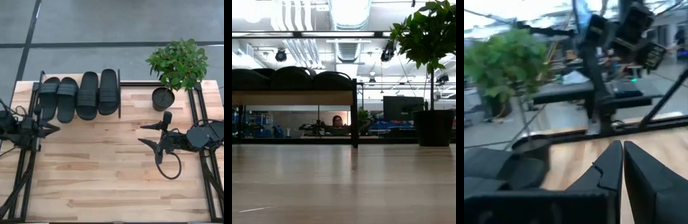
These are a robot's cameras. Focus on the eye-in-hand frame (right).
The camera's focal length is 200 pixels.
Q: Along the viewing direction, how far away is the slides at pixel (490, 171)? Reply in plain English.
A: It's about 10.9 inches away.
Q: What distance is point (530, 197) from the camera at? Reply in plain English.
A: The camera is 1.4 inches from point (530, 197).
Q: Give me the depth of point (506, 177). Reply in plain English.
A: The depth is 11.1 inches.
Q: Taking depth into account, what's the distance between the slides at pixel (490, 171) and point (506, 177)? Reply in plain English.
A: Looks like 0.8 inches.
Q: the camera and point (618, 170) more than 1 inch apart?
A: Yes.
